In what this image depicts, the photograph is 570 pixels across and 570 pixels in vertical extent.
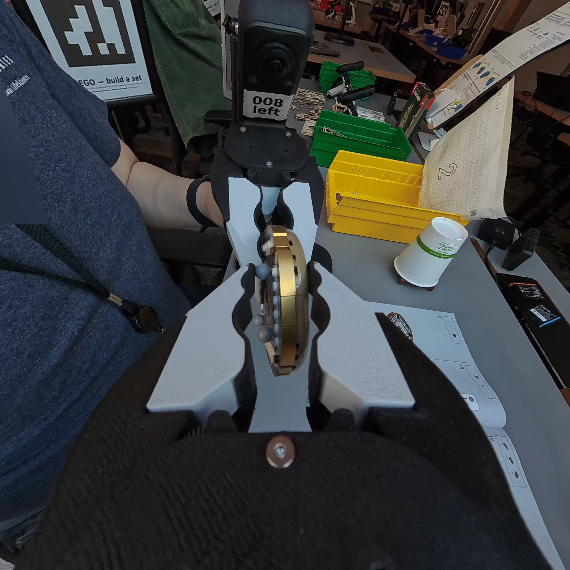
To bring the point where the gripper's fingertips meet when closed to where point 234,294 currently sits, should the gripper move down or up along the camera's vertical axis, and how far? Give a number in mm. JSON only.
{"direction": "down", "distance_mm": 17}

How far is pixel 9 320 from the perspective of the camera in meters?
0.18

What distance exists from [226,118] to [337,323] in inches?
41.22

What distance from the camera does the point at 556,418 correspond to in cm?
35.9

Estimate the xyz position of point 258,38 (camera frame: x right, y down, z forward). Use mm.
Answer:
(-15, -143, 138)

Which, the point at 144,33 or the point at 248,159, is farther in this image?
the point at 144,33

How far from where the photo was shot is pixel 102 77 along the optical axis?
1.913 feet

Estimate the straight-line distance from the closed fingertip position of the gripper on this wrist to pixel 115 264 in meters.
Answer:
0.22

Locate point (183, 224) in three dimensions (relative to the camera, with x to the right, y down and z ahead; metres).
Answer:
(-0.157, -0.093, 0.370)

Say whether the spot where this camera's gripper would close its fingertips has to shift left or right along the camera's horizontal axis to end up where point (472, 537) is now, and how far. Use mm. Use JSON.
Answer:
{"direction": "right", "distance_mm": 33}

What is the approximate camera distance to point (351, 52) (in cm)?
166.3

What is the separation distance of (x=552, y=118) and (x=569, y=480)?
2448mm

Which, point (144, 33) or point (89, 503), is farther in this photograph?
point (144, 33)

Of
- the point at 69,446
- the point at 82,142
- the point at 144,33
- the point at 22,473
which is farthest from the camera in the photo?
the point at 144,33

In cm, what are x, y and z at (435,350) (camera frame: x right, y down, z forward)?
(25.5, 11.1, 40.4)

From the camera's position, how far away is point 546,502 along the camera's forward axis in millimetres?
293

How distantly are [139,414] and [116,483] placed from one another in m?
0.02

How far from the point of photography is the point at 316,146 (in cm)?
72.7

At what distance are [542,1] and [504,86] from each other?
5830 millimetres

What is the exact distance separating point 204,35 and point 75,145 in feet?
2.62

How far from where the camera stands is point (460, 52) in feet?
9.79

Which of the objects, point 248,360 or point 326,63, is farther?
point 326,63

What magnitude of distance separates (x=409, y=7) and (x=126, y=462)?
6.62m

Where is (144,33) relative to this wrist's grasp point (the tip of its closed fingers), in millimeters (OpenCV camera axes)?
(-343, -602, 431)

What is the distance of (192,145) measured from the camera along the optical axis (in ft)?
3.44

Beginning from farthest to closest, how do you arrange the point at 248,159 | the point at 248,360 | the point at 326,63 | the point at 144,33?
the point at 326,63
the point at 144,33
the point at 248,159
the point at 248,360

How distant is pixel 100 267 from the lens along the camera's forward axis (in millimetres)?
250
